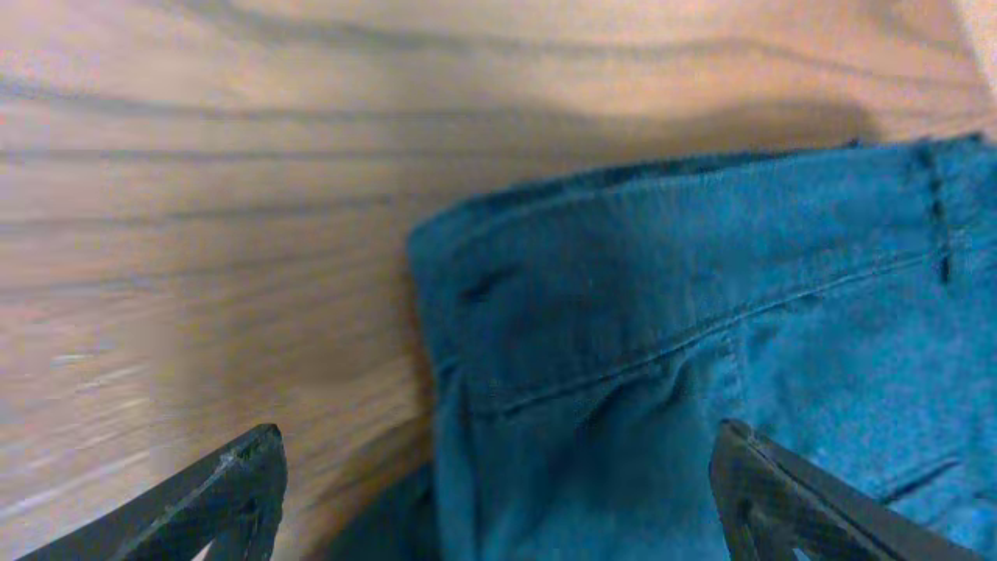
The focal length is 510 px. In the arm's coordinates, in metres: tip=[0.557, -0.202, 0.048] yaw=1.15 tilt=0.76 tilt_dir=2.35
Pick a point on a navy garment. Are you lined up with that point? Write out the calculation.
Navy garment: at (628, 285)
Where the gripper would land if lowered straight down: (440, 450)
Offset right in the picture ~ 0.055 m
Offset up in the picture ~ 0.049 m
Picture right, in the arm's axes = (cos(yaw), sin(yaw)) = (cos(1.15), sin(1.15)) = (0.408, 0.913)
Picture up, in the arm's axes = (-sin(yaw), cos(yaw)) = (-0.913, 0.408)
Move = offset right * picture right + offset up * picture up = 0.055 * (0.408, 0.913) + 0.049 * (-0.913, 0.408) = (-0.022, 0.070) m
New position = tip + move = (0.557, -0.202) + (-0.022, 0.070) = (0.535, -0.132) m
Length of the move = sqrt((-0.022)**2 + 0.070**2) = 0.073 m
Lined up (within 0.02 m)? 0.073 >= 0.02, so no
